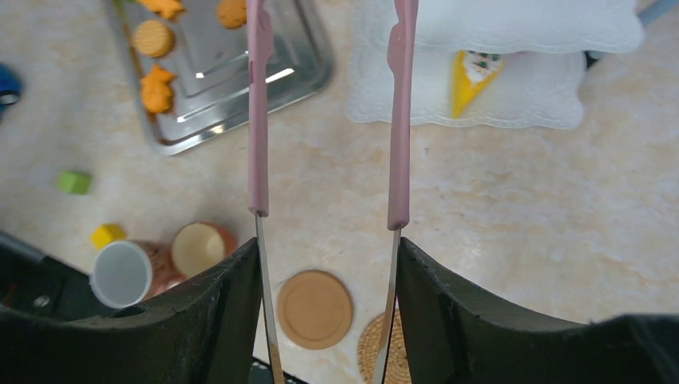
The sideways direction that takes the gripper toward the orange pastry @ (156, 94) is left.
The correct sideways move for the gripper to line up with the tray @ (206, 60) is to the left.
